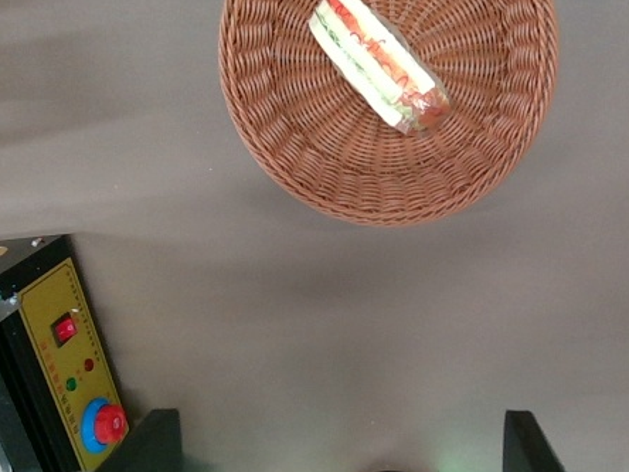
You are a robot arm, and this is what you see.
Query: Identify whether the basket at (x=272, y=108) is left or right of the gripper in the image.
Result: Left
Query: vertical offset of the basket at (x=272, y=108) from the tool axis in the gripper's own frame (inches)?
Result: 5 in up
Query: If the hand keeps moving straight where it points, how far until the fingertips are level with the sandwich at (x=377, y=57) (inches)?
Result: About 12 in
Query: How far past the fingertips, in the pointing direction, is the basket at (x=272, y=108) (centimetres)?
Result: About 38 cm
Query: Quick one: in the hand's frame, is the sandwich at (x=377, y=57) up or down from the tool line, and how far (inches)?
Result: 6 in up
